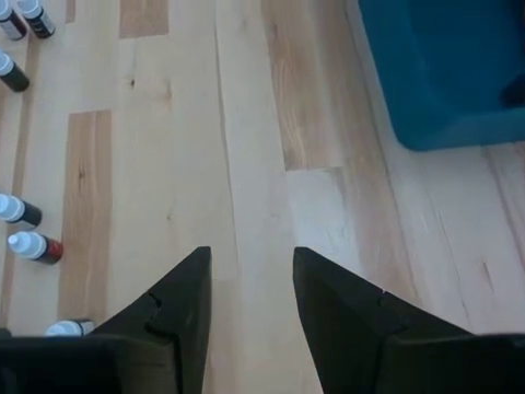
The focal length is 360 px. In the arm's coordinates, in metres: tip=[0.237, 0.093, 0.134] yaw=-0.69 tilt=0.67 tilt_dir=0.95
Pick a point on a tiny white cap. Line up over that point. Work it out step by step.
Tiny white cap: at (7, 208)
Spot straight below the gripper: (245, 288)
Offset right in the image ≈ -0.161 m
Offset up in the image ≈ 0.051 m
Image right, in the arm's axes = (cos(yaw), sin(yaw)) = (cos(-0.69), sin(-0.69)) = (0.771, -0.637)
Image up, in the arm's axes = (-sin(yaw), cos(yaw)) = (0.637, 0.771)
Move = offset right × image right + offset up × image up = -0.161 × (0.771, -0.637) + 0.051 × (0.637, 0.771) = (-0.092, 0.142) m
Goal = tip + move = (0.237, 0.093) + (-0.092, 0.142) = (0.145, 0.235) m
Distance to move = √((-0.092)² + 0.142²) = 0.169 m
Lined up already (within 0.02 m)? 0.169 ≥ 0.02, so no
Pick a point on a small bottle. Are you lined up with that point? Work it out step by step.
Small bottle: at (2, 66)
Spot straight below the gripper: (245, 288)
Offset right in the image ≈ -0.194 m
Offset up in the image ≈ 0.174 m
Image right, in the arm's axes = (cos(yaw), sin(yaw)) = (cos(-0.69), sin(-0.69)) = (0.771, -0.637)
Image up, in the arm's axes = (-sin(yaw), cos(yaw)) = (0.637, 0.771)
Move = offset right × image right + offset up × image up = -0.194 × (0.771, -0.637) + 0.174 × (0.637, 0.771) = (-0.039, 0.258) m
Goal = tip + move = (0.237, 0.093) + (-0.039, 0.258) = (0.198, 0.351) m
Distance to move = √((-0.039)² + 0.258²) = 0.261 m
Lined up (within 0.02 m)? 0.261 ≥ 0.02, so no
